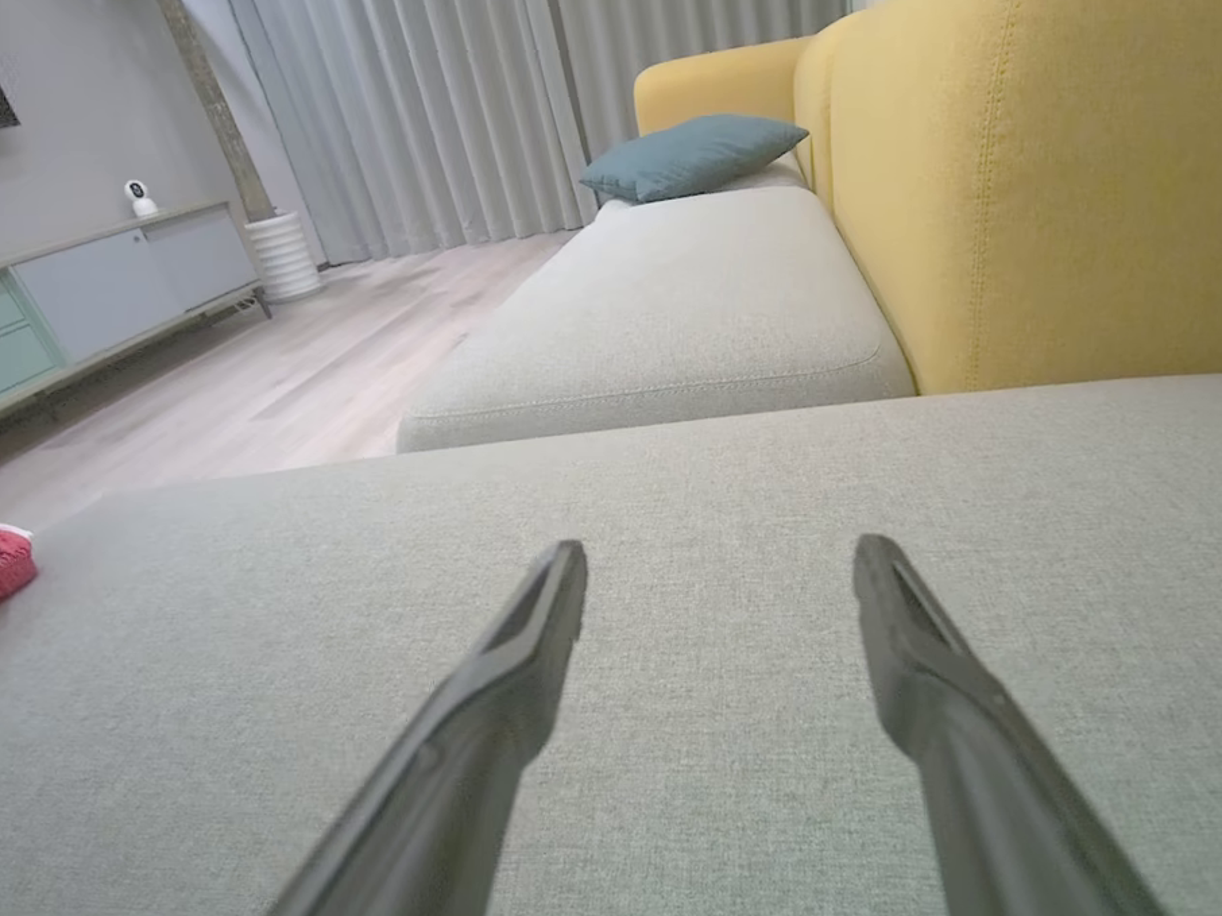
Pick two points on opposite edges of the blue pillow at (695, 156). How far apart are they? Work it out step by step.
Physical span ≈ 52.9 cm
Opposite edges: (596, 190), (790, 124)
Apparent span = √((790 − 596)² + (190 − 124)²) = 205 px
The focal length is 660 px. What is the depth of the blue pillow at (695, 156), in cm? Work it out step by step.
Distance = focal length × physical span ÷ apparent span = 660 × 52.9 ÷ 205 = 170.3 cm
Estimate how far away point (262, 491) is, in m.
0.509
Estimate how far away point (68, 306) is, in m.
2.013
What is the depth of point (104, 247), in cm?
214.0
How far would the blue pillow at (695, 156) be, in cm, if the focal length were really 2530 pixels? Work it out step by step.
Distance = focal length × physical span ÷ apparent span = 2530 × 52.9 ÷ 205 = 652.9 cm
